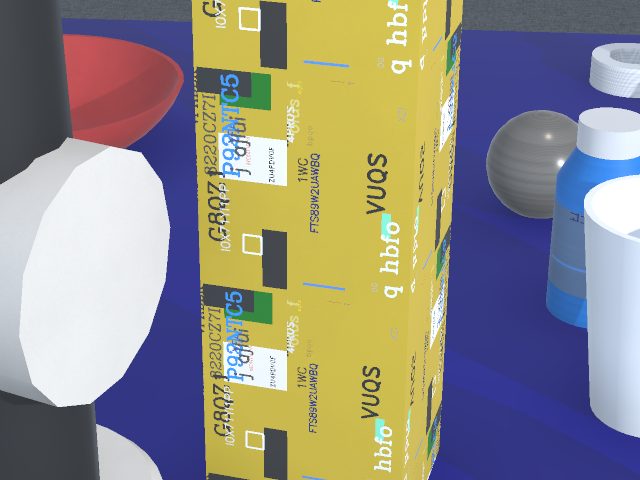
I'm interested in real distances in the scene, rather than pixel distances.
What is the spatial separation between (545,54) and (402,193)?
58.2cm

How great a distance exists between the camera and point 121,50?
909mm

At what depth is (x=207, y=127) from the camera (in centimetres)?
47.2

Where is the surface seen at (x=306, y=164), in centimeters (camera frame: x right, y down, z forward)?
(-0.4, -2.4, 46.8)

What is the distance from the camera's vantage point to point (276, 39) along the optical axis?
0.452 metres

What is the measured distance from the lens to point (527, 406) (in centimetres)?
61.7

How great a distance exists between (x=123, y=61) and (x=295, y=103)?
467 millimetres

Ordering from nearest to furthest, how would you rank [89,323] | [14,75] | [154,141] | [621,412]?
[14,75] → [89,323] → [621,412] → [154,141]

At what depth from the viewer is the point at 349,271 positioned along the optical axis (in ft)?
1.575

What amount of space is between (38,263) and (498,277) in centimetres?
35.0

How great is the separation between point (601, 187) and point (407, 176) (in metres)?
0.161

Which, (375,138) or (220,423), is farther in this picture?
(220,423)

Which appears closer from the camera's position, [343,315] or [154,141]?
[343,315]

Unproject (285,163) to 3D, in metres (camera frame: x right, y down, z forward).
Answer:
(-0.011, -0.024, 0.470)

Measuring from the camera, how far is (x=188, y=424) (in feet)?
1.977

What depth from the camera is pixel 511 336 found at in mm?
669

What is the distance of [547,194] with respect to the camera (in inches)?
29.59

